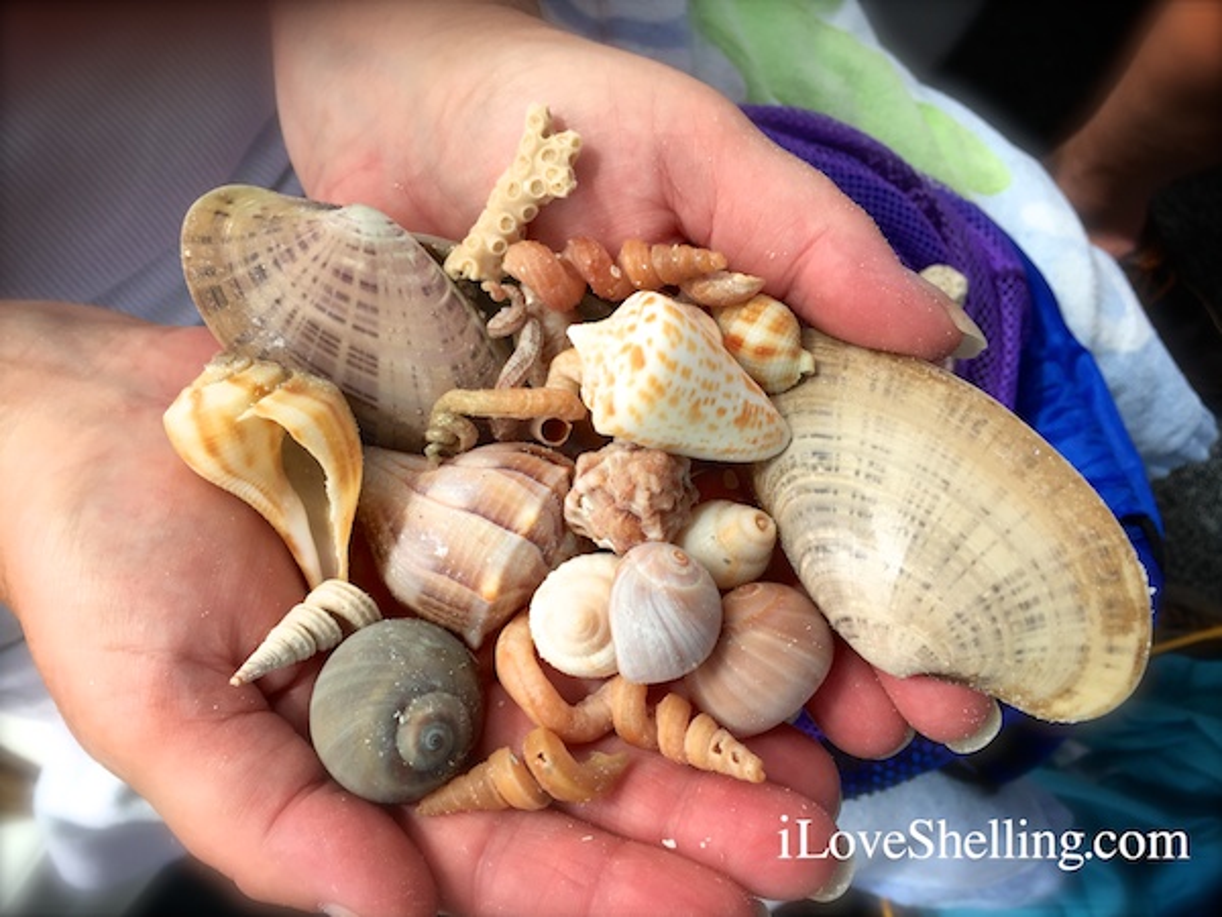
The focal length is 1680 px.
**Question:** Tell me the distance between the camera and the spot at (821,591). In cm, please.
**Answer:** 26.6

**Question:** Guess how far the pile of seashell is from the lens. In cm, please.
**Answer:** 26.2

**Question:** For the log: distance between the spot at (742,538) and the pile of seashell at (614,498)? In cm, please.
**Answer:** 2.1

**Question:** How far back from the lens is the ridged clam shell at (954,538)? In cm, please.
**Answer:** 25.9

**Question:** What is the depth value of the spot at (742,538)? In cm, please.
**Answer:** 26.5

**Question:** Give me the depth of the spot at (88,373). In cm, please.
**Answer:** 30.4

